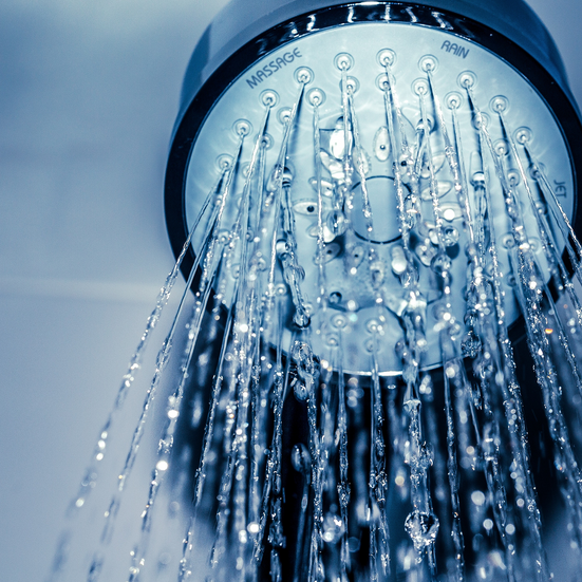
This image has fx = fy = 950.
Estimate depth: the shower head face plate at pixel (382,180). Roughly 0.217 m.
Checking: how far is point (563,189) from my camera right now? Roughly 0.218 m.
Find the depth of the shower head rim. Roughly 0.196 m.
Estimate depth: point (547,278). Roughly 0.228 m.
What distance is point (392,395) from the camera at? Roughly 0.245 m.
